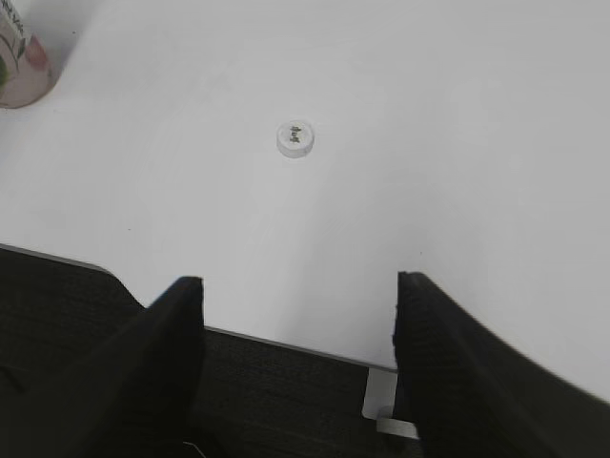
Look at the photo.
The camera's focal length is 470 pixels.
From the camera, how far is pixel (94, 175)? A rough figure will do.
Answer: The distance between the lens and pixel (94, 175) is 37 centimeters.
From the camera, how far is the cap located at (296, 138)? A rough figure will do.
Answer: The distance between the lens and the cap located at (296, 138) is 39 centimeters.
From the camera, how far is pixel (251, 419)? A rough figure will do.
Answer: The distance between the lens and pixel (251, 419) is 96 centimeters.
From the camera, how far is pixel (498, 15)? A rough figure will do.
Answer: The distance between the lens and pixel (498, 15) is 46 centimeters.
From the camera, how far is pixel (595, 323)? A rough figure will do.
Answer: The distance between the lens and pixel (595, 323) is 34 centimeters.
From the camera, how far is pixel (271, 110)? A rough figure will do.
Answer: The distance between the lens and pixel (271, 110) is 41 centimeters.
